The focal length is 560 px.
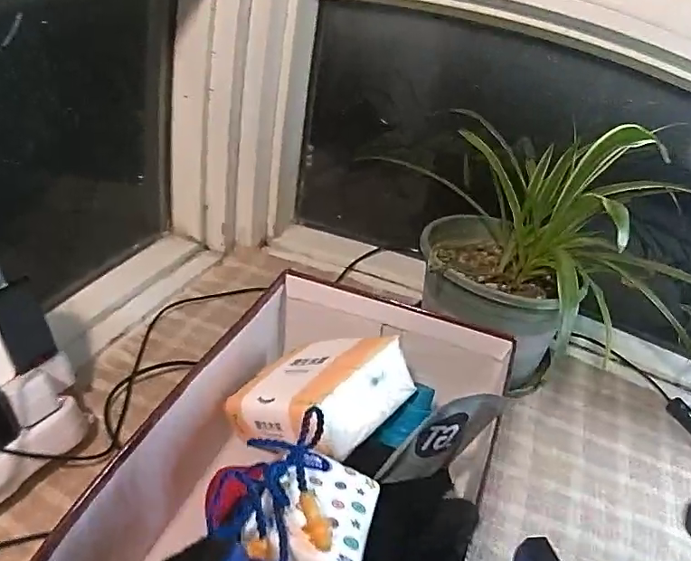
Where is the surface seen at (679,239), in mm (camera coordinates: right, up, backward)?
(345, 60, -508)

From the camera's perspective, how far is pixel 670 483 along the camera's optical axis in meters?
0.411

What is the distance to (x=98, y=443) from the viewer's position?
0.383m

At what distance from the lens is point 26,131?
399 millimetres

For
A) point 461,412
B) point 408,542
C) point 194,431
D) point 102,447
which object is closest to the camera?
point 408,542

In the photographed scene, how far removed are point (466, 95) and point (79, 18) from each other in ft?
1.243

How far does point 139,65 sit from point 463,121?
33.3 cm

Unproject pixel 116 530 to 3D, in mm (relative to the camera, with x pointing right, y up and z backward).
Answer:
(-129, -130, -264)

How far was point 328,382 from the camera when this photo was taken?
32.4 centimetres

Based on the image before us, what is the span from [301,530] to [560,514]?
0.833ft

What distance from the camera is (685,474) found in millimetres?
424

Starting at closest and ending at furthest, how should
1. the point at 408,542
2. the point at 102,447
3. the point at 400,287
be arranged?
the point at 408,542
the point at 102,447
the point at 400,287

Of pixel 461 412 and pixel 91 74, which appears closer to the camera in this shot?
pixel 461 412

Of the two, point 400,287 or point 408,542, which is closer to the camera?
point 408,542

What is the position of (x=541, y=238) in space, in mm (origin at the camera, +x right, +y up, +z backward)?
(166, 41, -459)

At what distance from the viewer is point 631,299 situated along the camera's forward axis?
56.8 cm

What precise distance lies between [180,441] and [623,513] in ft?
1.130

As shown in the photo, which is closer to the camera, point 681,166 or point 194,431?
point 194,431

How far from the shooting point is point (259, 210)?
649 mm

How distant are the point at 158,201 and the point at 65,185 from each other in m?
0.151

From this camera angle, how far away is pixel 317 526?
21.4 centimetres

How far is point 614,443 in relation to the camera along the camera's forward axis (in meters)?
0.451

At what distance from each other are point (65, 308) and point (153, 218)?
0.160m
